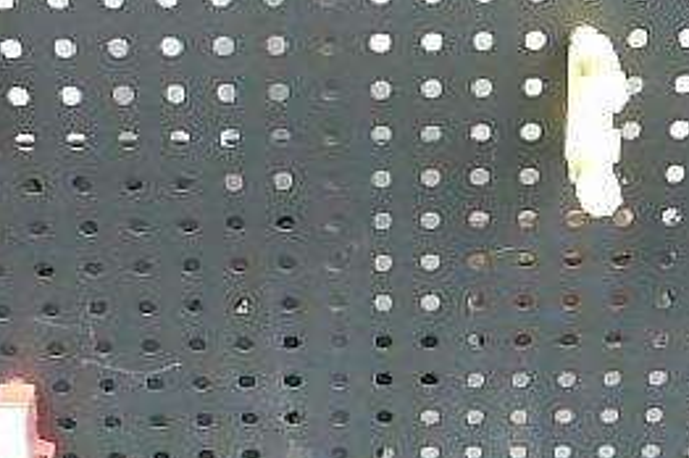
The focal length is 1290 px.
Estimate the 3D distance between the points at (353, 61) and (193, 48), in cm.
4.9
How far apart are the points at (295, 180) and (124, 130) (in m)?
0.06
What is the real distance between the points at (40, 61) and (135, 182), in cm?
4.9
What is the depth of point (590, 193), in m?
0.37
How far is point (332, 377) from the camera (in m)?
0.45
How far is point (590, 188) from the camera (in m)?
0.38
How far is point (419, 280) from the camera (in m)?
0.43
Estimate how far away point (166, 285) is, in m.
0.43
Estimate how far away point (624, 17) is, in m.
0.39
